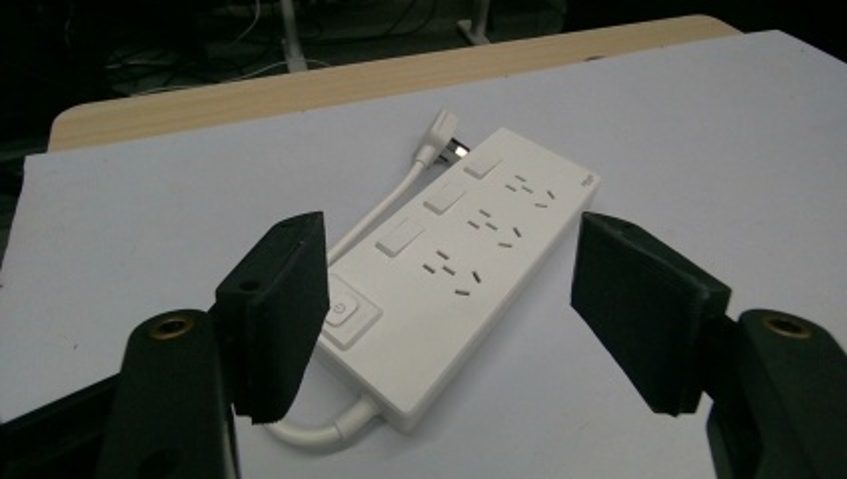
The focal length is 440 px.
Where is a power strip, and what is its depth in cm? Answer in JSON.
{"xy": [428, 280], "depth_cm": 23.6}
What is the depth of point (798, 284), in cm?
28.2
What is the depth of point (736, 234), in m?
0.306
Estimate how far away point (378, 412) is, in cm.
20.6
